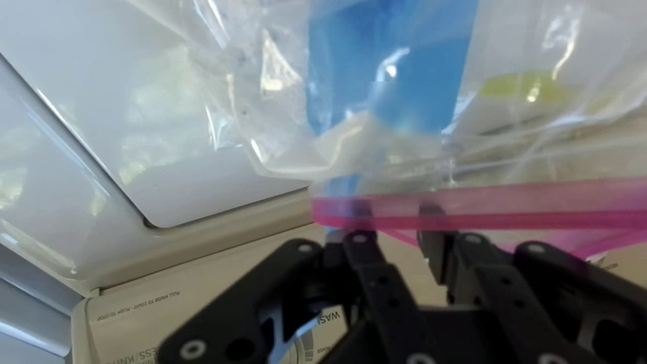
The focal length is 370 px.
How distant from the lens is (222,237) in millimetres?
318

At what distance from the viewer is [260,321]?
92mm

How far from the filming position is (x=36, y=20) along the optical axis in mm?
165

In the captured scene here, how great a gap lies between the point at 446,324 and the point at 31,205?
263 mm

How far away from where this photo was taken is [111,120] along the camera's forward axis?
0.693ft

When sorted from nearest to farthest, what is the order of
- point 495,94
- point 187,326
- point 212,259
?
point 187,326 → point 495,94 → point 212,259

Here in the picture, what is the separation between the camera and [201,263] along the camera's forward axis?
0.31 meters

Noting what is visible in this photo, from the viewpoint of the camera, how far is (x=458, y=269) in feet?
0.41

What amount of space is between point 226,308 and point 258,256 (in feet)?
0.74

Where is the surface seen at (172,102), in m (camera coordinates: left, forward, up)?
(0.088, 0.213, 0.047)

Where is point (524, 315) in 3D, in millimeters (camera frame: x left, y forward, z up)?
(-45, 83, -30)

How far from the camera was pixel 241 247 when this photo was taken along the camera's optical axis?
323mm

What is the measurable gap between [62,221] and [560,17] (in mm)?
365

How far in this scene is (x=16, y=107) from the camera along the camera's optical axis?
0.19 meters

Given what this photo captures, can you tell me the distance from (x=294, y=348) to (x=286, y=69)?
0.686 ft

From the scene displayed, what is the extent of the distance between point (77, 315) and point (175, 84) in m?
0.21

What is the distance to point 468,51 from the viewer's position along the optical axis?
0.25 metres

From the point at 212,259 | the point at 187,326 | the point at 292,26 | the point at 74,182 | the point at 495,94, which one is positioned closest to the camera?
the point at 187,326

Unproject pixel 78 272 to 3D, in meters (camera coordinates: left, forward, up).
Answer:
(0.197, 0.296, -0.071)

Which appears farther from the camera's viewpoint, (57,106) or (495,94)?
(495,94)

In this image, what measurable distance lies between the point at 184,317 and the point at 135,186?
0.360 ft

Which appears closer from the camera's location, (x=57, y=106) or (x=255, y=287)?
(x=255, y=287)

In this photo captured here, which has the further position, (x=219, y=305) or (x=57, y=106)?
(x=57, y=106)
